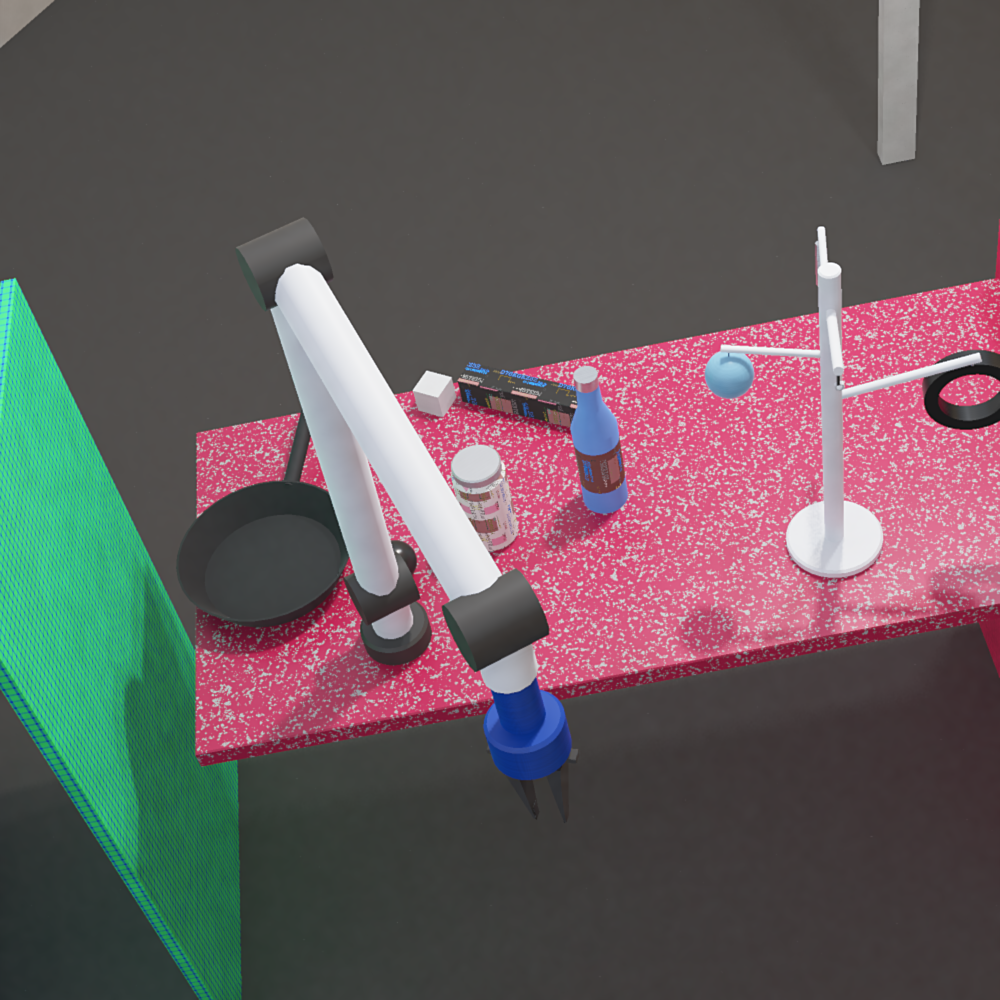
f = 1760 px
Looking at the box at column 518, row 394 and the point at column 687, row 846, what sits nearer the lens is the box at column 518, row 394.
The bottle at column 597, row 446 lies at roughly 2.23 meters from the camera.
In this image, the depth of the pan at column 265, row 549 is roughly 2.37 meters.
